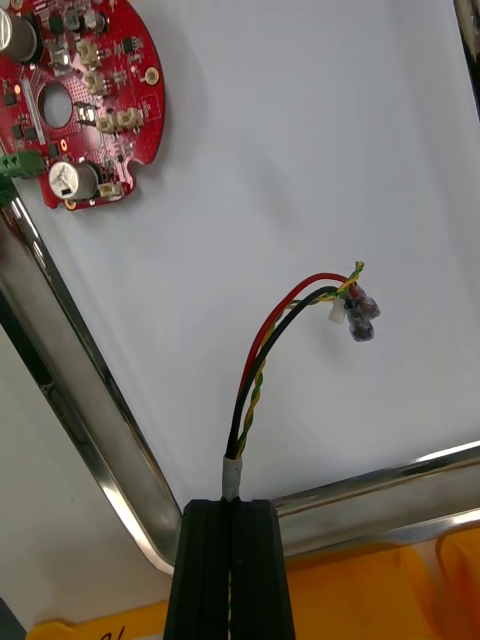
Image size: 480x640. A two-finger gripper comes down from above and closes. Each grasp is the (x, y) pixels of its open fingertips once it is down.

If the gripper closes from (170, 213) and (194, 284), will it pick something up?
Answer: No

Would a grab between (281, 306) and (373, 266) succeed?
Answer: Yes

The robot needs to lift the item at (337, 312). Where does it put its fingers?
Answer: [[308, 323], [390, 275]]

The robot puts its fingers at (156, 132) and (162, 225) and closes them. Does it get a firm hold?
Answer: No

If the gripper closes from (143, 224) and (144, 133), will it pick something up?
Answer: No

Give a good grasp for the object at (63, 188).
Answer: [[86, 135], [95, 223]]

